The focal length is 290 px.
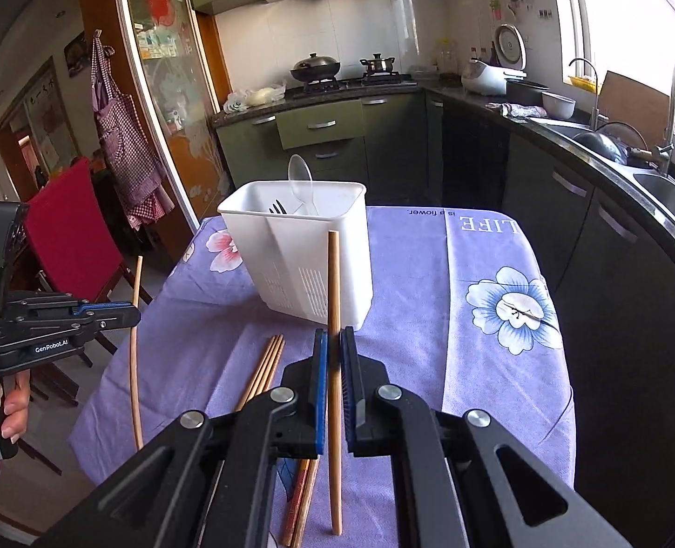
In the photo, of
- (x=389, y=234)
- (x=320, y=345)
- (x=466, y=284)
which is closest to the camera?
(x=320, y=345)

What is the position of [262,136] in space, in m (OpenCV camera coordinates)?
(-0.441, -0.813, 1.517)

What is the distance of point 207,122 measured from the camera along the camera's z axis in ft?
4.683

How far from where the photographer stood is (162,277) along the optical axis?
66.35 inches

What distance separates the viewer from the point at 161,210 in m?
1.212

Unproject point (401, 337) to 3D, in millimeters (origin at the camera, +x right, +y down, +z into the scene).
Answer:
(72, 70, 309)

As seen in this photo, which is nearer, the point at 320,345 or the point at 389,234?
the point at 320,345

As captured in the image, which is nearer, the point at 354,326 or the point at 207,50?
the point at 354,326

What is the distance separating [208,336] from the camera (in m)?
0.348

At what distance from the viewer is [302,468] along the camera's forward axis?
21.2 cm

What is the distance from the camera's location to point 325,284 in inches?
10.90

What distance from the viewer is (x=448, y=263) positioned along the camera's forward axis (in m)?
0.379

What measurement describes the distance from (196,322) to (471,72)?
4.890 feet

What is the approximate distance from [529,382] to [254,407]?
287 millimetres

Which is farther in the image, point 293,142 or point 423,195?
point 423,195

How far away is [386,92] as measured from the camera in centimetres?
137.9

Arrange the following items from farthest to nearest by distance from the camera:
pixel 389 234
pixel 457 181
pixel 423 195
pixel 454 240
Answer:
pixel 423 195 > pixel 457 181 > pixel 389 234 > pixel 454 240

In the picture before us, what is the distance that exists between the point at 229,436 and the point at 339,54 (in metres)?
2.258

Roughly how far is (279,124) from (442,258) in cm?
135.5

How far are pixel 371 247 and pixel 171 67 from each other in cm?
145.2

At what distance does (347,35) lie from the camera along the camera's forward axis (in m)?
1.528

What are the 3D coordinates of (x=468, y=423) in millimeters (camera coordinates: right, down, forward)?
(36, 41, 66)

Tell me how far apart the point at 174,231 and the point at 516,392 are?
1.535m
